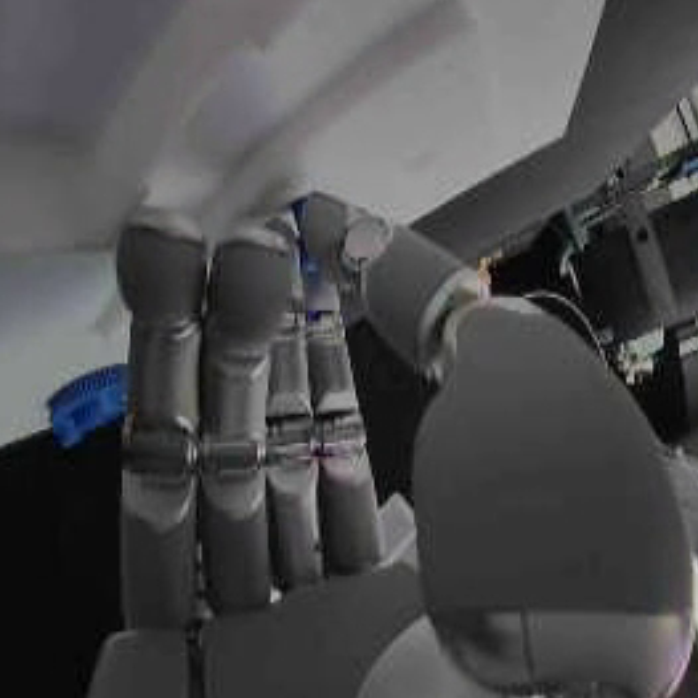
(1) how far is it pixel (638, 62) to pixel (192, 107)
a. 118.6 centimeters
b. 65.4 centimeters
c. 19.8 centimeters
d. 36.0 centimeters
Solution: c
(2) Judging by depth only, is pixel (226, 200) nearer to the viewer than pixel (152, 120)?
a. No
b. Yes
Solution: a
(3) Which has more distance from the camera: pixel (192, 107) or pixel (656, 224)?
a. pixel (656, 224)
b. pixel (192, 107)
Solution: a
(4) Find which of pixel (343, 14) and pixel (638, 62) lies farther from the camera.
a. pixel (343, 14)
b. pixel (638, 62)
Solution: b
(5) What distance is pixel (383, 49) from the camera at?
a. 7.7 centimeters
b. 10.8 centimeters
c. 5.4 centimeters
d. 3.9 centimeters
Solution: a
